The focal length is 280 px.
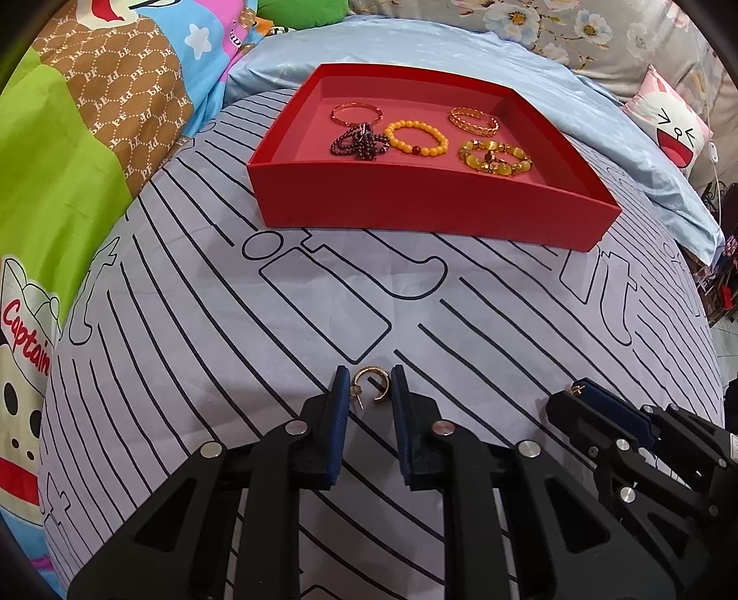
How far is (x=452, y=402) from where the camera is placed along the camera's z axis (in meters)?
0.12

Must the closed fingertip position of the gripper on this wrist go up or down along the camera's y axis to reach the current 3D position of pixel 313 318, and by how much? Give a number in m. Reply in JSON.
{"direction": "up", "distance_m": 0.026}

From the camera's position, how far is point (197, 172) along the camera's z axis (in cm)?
20.1

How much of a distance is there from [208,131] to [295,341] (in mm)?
286

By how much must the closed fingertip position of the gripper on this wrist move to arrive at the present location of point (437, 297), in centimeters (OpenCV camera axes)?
(3.7, -3.6, 1.8)

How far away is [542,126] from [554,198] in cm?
15.5

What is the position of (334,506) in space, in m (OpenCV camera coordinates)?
(-0.015, 0.088, 0.098)

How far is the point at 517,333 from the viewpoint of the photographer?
140 millimetres

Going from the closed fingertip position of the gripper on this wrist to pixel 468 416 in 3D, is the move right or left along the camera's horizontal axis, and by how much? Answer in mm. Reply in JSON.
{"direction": "right", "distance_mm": 47}

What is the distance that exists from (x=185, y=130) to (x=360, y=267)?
309 mm

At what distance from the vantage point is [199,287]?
145mm

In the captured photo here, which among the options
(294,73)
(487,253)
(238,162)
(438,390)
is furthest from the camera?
(294,73)

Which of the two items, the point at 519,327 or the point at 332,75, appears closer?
the point at 519,327

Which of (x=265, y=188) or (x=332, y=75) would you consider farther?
(x=332, y=75)

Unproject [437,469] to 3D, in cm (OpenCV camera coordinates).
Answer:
(1.9, 4.6, 6.5)

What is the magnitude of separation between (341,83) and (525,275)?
296 mm

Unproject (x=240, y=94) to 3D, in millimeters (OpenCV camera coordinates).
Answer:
(-196, -313, 316)

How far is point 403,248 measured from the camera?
0.16 metres

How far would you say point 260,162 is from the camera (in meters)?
0.14

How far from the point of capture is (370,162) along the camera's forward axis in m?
0.12

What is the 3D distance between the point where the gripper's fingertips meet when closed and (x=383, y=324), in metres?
0.03

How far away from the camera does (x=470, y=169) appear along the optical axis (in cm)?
21.1

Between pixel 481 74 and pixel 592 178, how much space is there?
0.31 m

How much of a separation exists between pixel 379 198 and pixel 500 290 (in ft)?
0.28

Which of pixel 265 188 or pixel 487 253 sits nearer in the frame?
pixel 265 188

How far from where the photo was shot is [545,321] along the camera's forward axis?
144mm

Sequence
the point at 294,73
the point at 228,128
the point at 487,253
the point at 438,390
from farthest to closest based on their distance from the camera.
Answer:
1. the point at 294,73
2. the point at 228,128
3. the point at 487,253
4. the point at 438,390
